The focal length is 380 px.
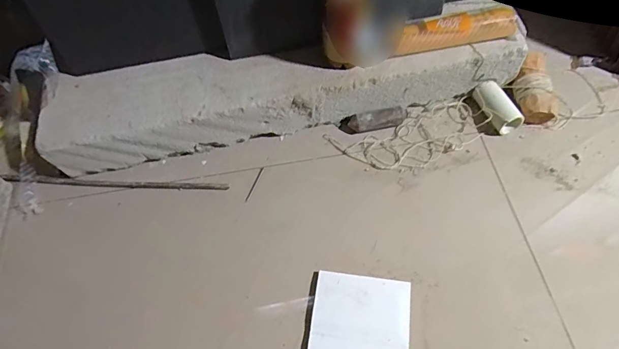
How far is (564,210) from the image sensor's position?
0.44 m

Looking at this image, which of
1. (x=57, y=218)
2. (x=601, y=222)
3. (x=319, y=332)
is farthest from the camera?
(x=57, y=218)

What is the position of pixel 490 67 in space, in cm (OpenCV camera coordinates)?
(22.1, -13.0, 46.8)

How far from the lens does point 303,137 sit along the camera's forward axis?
0.51 m

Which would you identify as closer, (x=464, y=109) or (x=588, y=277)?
(x=588, y=277)

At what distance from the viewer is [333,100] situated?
46.8 centimetres

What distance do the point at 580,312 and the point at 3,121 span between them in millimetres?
707

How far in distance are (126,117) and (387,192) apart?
317mm

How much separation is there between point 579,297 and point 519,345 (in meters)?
0.08

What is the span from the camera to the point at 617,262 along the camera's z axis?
0.41 meters

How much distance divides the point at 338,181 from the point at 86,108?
1.023 ft

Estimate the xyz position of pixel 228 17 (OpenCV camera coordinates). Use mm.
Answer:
(-91, -177, 432)

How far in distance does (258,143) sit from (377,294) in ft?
0.80

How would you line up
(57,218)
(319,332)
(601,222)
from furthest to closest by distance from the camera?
(57,218) > (601,222) > (319,332)

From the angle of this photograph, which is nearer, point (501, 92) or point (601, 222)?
point (601, 222)

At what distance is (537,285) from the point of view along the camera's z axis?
39.9 cm

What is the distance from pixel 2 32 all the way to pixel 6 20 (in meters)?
0.02

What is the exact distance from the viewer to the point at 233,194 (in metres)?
0.47

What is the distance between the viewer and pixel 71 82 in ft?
1.52

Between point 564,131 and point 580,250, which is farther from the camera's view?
point 564,131

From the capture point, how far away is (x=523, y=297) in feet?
1.29

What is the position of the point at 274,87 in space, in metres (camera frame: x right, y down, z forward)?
(-0.042, -0.103, 0.453)

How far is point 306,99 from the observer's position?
45.6cm
